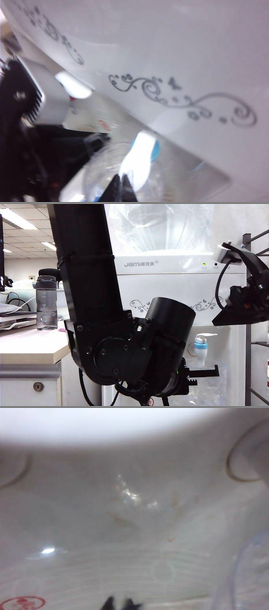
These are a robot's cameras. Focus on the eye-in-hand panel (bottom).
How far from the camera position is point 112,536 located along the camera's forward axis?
0.413 ft

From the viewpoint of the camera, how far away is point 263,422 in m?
0.090

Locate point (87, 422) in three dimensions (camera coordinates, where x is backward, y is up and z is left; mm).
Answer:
(-77, 26, 14)

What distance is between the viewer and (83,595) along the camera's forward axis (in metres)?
0.171

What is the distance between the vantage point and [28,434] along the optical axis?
75 mm

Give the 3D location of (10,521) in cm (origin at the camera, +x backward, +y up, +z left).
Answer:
(-10.1, -0.5, 4.7)

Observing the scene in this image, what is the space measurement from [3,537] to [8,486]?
1.21 inches

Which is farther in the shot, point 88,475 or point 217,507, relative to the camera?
point 217,507

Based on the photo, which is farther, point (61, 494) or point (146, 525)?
point (146, 525)

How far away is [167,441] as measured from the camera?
0.088 m

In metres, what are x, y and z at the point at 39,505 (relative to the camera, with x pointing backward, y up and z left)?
(-0.098, 0.001, 0.035)

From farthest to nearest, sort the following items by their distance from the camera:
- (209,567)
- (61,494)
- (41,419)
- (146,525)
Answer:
(209,567)
(146,525)
(61,494)
(41,419)

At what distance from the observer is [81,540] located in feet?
0.403

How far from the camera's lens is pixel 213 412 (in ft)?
0.271

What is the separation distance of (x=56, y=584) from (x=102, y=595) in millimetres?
38

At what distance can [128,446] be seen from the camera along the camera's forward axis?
86mm

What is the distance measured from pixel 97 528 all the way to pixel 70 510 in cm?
1.8

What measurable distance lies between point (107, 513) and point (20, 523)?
0.034 meters

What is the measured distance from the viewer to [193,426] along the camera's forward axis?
85 mm

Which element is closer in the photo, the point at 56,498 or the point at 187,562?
the point at 56,498

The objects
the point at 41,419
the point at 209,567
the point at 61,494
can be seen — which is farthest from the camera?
the point at 209,567

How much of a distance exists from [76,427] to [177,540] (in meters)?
0.088
